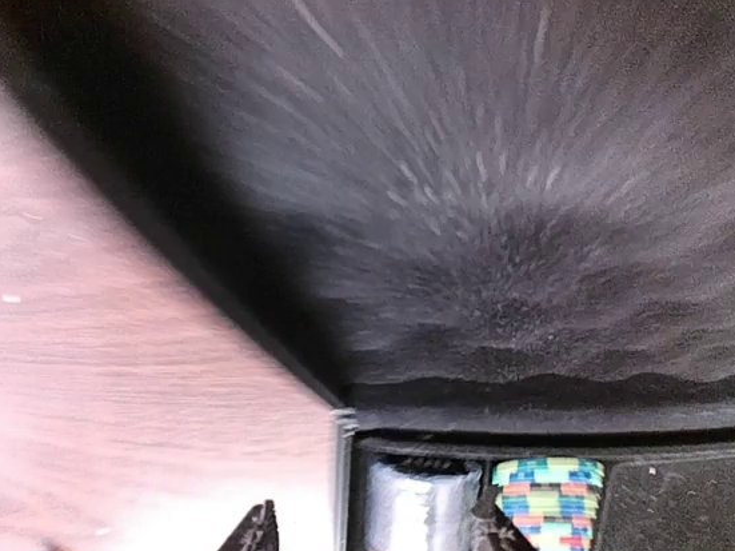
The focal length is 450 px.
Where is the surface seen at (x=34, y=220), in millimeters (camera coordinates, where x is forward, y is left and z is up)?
(220, 200, 34)

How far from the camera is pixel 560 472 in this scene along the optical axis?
0.402ft

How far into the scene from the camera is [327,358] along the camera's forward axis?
11.4cm

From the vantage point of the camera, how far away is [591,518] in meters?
0.124

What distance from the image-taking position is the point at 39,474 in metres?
0.207

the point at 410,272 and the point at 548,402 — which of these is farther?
the point at 548,402

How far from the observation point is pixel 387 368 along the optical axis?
12.7cm

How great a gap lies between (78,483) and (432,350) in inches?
8.75

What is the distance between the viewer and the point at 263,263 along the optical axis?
0.239 ft

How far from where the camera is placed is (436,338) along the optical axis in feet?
0.347

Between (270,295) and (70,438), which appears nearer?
(270,295)

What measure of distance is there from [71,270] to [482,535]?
0.764 feet

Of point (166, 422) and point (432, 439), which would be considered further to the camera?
point (166, 422)

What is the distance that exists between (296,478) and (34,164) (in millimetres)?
242

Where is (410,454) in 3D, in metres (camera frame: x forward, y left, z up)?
(0.134, -0.013, -0.056)

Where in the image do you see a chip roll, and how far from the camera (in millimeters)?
(424,520), 127 millimeters

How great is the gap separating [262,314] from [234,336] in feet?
0.398

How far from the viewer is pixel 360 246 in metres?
0.069
